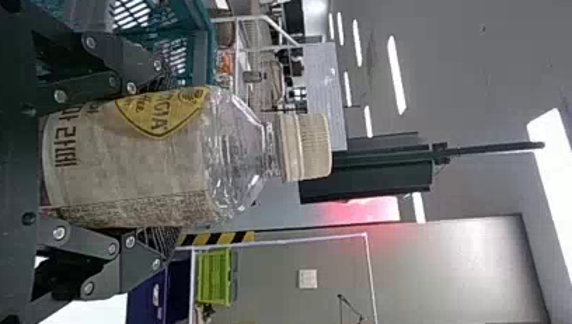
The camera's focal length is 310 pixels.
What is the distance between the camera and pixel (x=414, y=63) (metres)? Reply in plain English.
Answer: Along the camera's viewing axis, pixel (x=414, y=63) is 4.038 m out.
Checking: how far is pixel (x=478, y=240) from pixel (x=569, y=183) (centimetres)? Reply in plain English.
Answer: A straight line from pixel (x=478, y=240) to pixel (x=569, y=183) would be 66.3 cm long.
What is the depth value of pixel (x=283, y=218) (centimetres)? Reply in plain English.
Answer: The z-distance from the camera to pixel (x=283, y=218) is 229.7 cm.
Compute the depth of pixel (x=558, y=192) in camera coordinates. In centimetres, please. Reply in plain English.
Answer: From where the picture was taken, pixel (x=558, y=192) is about 171.0 cm away.
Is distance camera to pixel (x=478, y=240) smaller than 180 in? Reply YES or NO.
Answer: YES
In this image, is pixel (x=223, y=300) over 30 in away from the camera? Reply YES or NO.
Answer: YES
